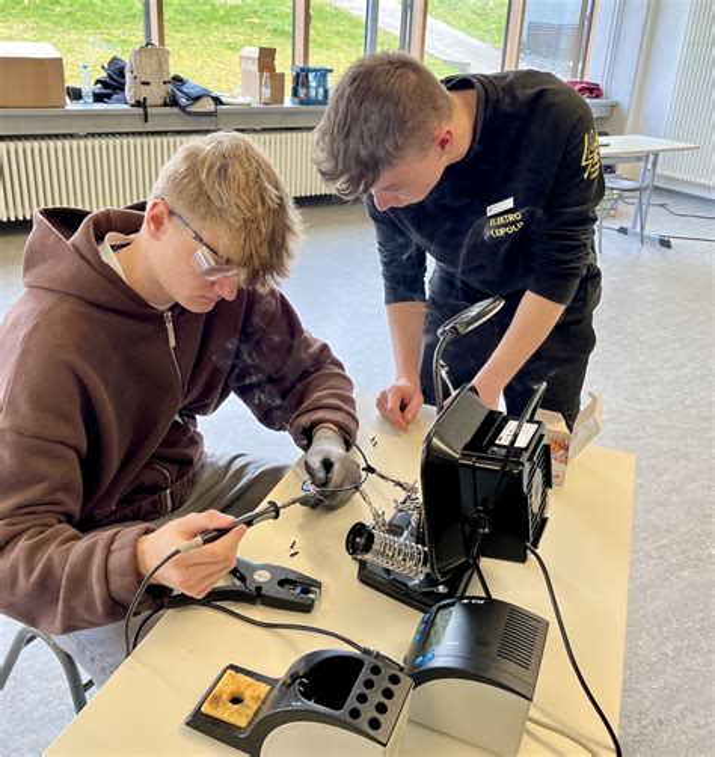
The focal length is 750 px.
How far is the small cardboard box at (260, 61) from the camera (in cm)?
508.6
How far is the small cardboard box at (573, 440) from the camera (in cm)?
121.8
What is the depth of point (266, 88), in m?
5.137
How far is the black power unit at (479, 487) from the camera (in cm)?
87.4
